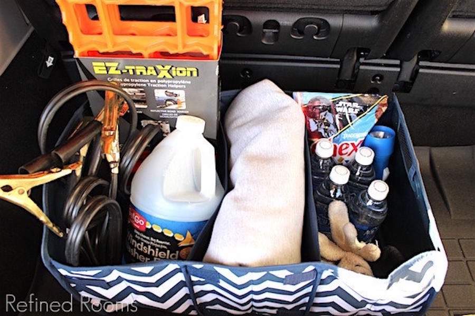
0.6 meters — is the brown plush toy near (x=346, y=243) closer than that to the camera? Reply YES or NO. NO
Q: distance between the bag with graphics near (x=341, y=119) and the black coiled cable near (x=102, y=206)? 0.54 meters
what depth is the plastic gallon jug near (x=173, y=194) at 1.38 meters
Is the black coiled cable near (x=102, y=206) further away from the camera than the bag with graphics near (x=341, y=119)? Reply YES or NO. NO
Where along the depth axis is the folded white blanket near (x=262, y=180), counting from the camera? 1.37 meters
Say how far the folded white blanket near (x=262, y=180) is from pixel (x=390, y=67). 0.43 meters
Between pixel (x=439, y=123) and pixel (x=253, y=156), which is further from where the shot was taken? pixel (x=439, y=123)
